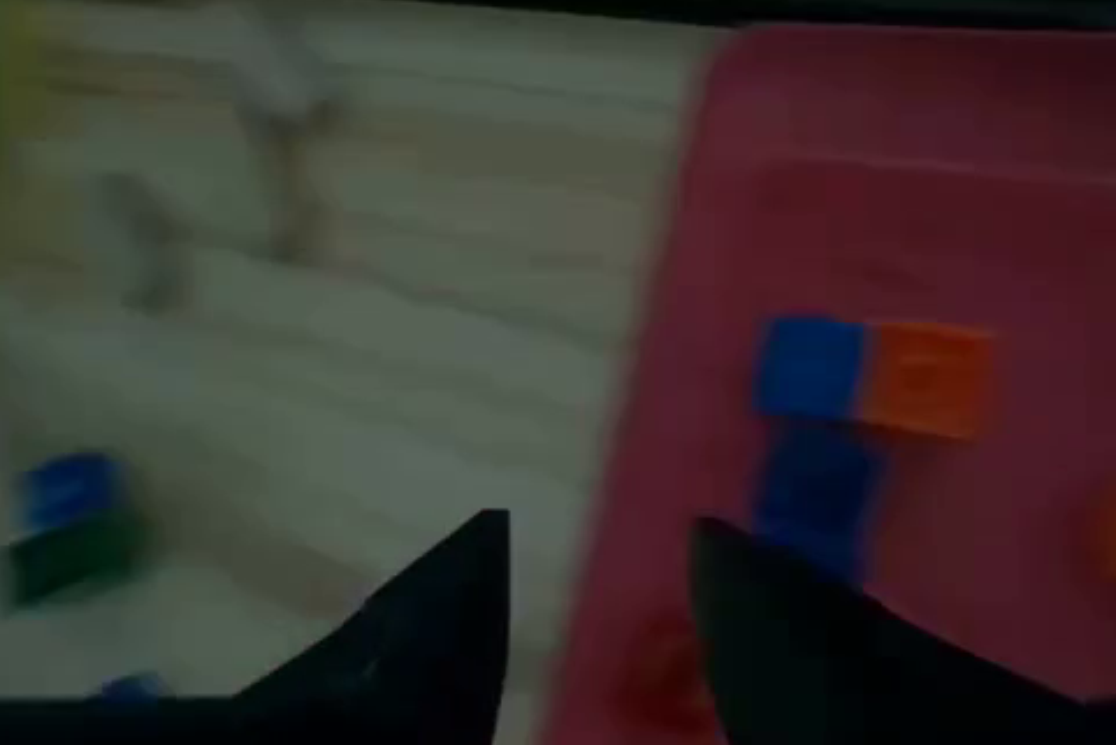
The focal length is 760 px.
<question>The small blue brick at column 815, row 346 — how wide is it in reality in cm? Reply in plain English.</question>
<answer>Probably around 3.0 centimeters.</answer>
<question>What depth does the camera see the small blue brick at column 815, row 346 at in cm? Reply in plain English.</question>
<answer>It's roughly 23.9 centimeters from the lens.</answer>
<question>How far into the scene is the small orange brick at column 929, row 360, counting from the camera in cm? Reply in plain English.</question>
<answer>The small orange brick at column 929, row 360 sits about 22.8 centimeters away.</answer>
